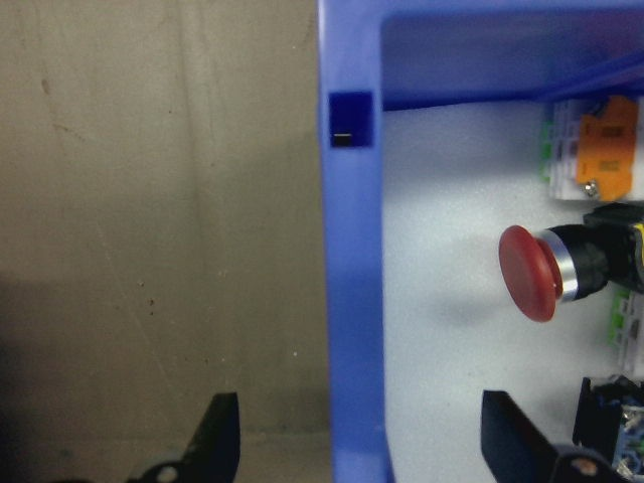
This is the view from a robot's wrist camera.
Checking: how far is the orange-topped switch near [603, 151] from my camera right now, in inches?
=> 7.4
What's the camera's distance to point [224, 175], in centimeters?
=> 22.2
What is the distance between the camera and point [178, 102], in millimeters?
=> 217
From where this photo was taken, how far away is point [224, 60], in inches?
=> 8.4
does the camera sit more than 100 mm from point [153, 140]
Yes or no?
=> yes
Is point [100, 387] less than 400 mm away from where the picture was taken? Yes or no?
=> yes
